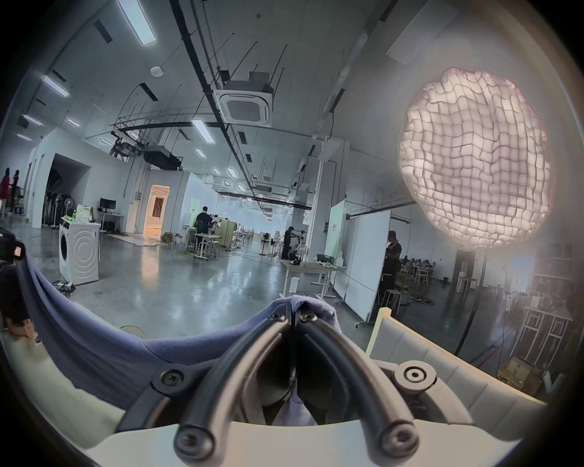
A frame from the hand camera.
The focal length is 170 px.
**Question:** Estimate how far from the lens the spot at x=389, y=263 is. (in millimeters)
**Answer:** About 3396 mm

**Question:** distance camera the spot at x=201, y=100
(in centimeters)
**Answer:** About 320 cm

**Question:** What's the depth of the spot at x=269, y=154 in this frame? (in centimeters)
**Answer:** About 700 cm

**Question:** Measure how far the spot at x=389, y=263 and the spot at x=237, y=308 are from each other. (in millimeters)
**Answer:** About 3173 mm

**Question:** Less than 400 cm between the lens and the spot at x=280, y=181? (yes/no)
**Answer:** No

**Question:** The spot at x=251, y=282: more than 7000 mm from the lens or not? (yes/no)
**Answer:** No

